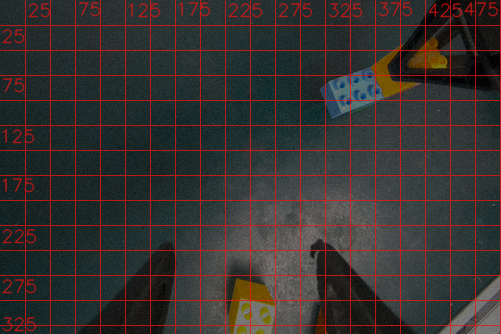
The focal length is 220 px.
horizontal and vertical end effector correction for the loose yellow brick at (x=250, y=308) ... right by 5 mm, down by 108 mm
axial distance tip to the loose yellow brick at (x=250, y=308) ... 35 mm
